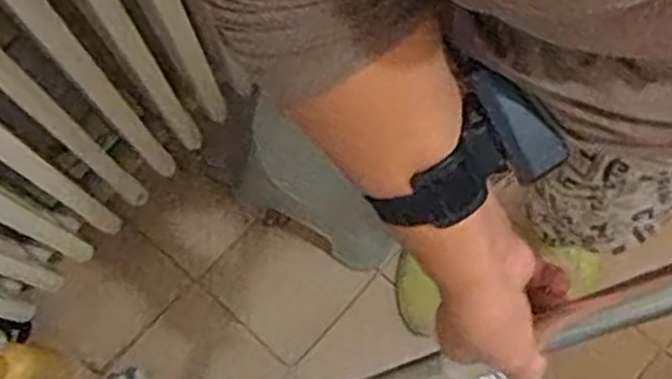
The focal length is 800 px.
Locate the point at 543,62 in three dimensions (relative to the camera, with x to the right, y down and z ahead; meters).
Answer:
(0.098, -0.060, 0.379)

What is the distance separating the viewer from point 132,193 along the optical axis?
104.5 cm

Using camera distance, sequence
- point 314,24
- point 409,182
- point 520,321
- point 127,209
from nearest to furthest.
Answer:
point 314,24
point 409,182
point 520,321
point 127,209

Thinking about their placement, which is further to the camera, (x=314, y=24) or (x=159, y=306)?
(x=159, y=306)

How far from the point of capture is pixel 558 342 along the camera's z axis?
19.01 inches

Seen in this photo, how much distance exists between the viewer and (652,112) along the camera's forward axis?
1.240 ft

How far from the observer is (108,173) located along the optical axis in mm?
987

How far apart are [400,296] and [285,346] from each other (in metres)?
0.192

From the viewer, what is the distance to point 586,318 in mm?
460

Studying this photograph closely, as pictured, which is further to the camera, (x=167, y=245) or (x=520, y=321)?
(x=167, y=245)

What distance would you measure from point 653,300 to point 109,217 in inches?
28.87

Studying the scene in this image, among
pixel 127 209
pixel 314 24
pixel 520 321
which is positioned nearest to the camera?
pixel 314 24

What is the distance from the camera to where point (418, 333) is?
1.196 meters

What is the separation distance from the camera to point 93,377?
1.203 metres

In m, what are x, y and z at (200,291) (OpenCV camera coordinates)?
(-0.206, 0.158, 1.243)

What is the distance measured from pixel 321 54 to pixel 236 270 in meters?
0.933

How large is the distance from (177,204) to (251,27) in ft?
3.014

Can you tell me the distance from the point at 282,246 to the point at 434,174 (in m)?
0.867

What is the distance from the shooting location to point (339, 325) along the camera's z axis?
123.1 cm

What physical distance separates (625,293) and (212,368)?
34.97 inches

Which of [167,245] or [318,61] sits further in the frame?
[167,245]

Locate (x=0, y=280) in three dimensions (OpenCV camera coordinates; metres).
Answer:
(-0.394, 0.108, 0.963)

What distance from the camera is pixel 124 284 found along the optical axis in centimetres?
122.8
